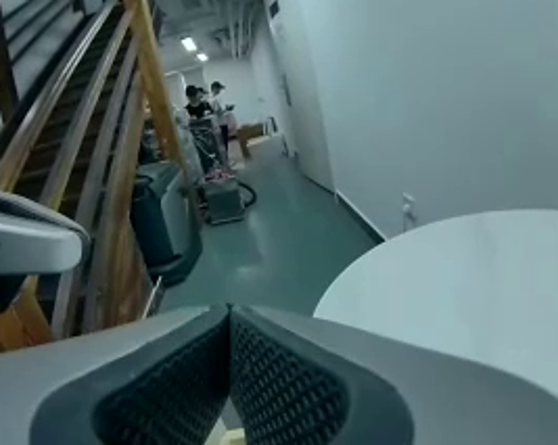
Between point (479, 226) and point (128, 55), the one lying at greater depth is point (128, 55).
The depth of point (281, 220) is 9 feet.
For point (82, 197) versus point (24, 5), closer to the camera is point (82, 197).
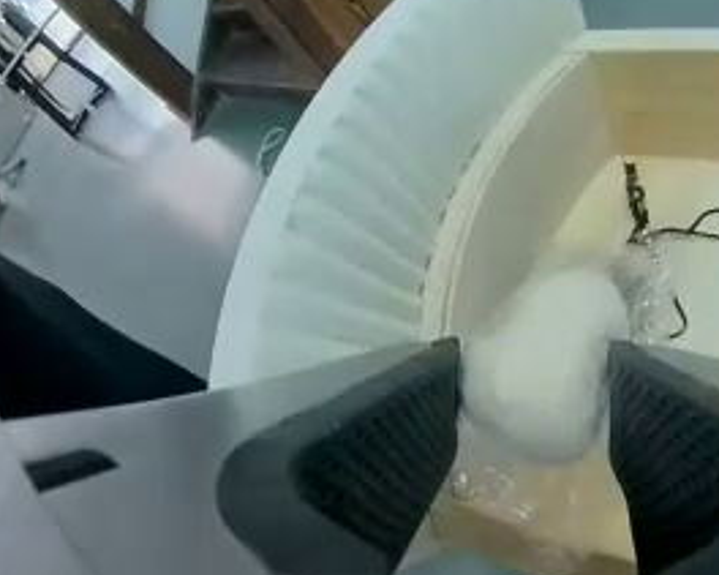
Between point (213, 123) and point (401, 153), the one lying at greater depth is point (213, 123).
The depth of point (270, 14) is 2 feet.
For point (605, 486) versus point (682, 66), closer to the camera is point (682, 66).
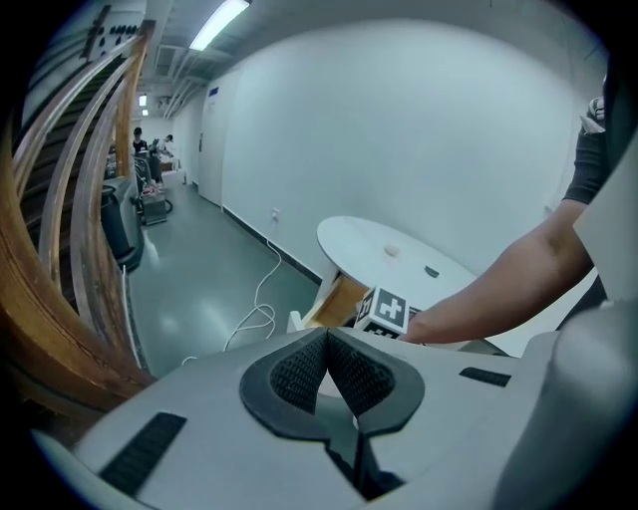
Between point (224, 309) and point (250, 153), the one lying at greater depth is point (250, 153).
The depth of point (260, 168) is 4 feet.
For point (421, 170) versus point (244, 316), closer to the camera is point (421, 170).
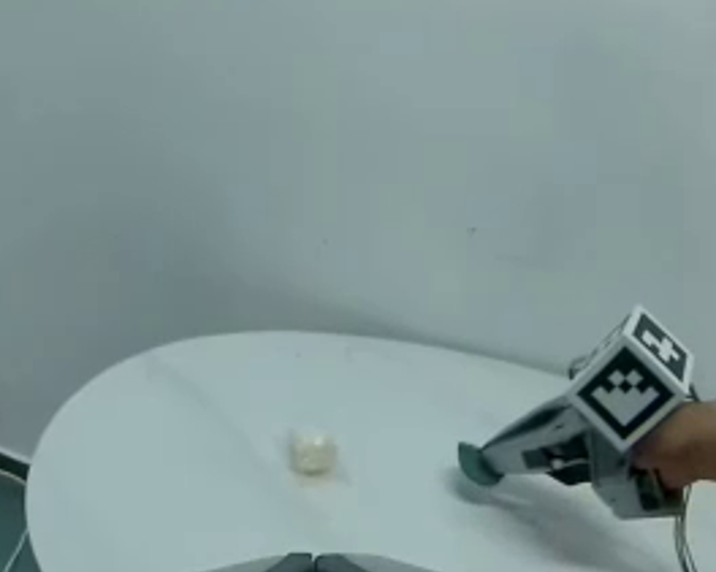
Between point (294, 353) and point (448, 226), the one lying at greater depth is point (448, 226).
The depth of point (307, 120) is 2 feet.
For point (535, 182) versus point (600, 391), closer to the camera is point (600, 391).
